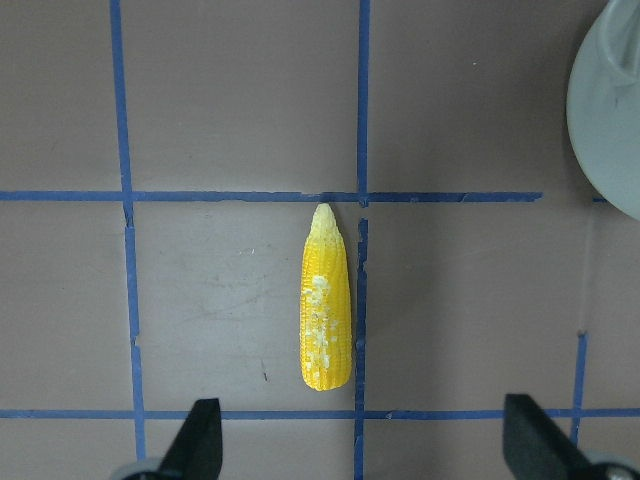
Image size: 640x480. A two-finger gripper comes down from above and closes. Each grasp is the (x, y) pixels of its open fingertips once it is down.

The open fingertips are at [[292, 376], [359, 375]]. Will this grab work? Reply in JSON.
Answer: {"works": false, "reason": "off_balance"}

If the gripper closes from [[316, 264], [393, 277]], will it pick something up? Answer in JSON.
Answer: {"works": false, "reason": "finger_hits_object"}

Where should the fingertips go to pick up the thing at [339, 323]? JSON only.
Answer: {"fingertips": [[291, 294], [359, 293]]}

